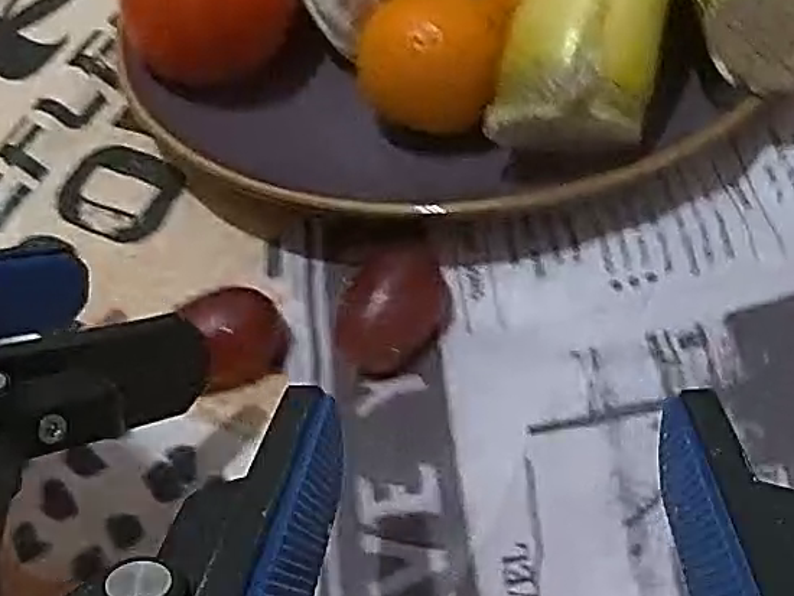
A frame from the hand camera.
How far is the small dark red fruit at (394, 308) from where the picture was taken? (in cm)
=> approximately 17.7 cm
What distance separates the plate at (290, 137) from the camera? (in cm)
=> approximately 21.5 cm
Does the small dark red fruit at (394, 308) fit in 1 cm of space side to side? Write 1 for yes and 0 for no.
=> 0
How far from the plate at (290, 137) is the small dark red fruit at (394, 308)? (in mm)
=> approximately 61 mm
